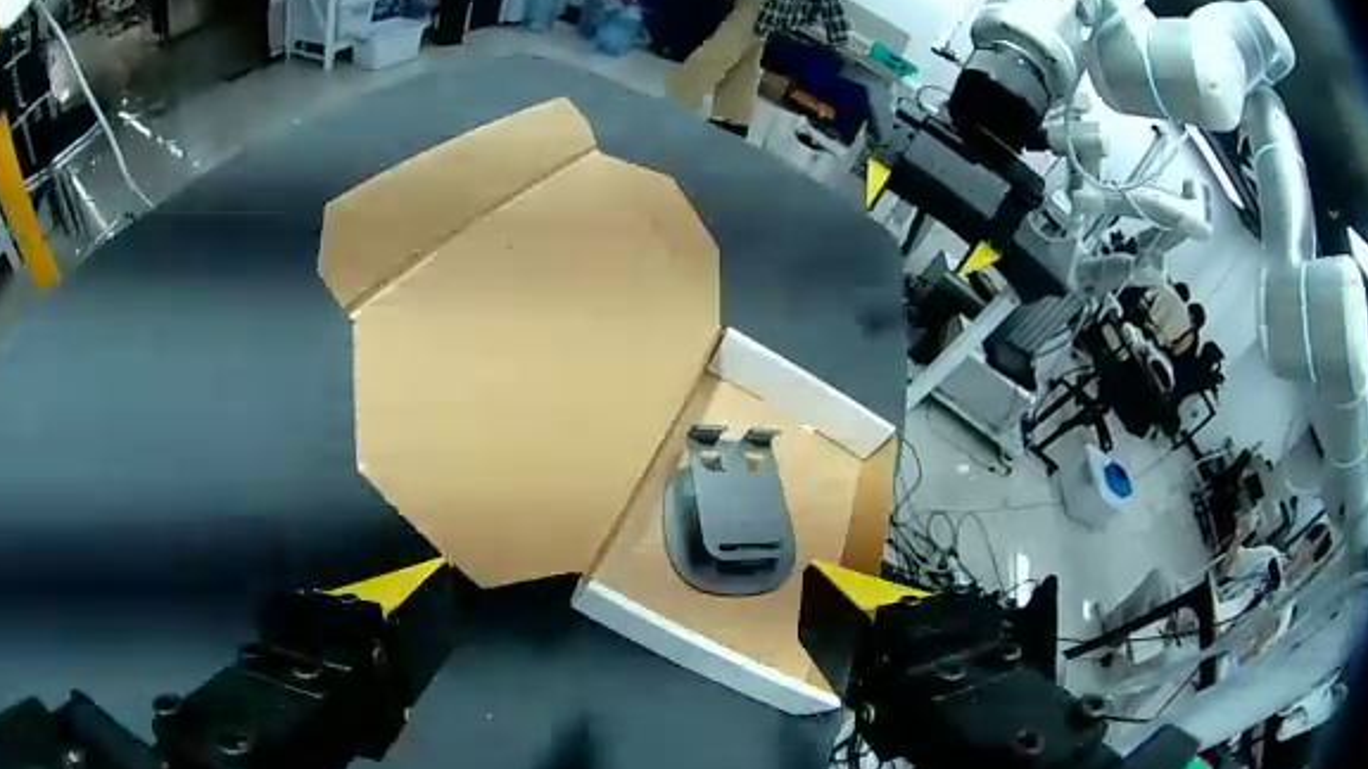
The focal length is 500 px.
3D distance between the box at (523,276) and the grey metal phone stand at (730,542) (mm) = 167
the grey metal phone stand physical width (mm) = 71
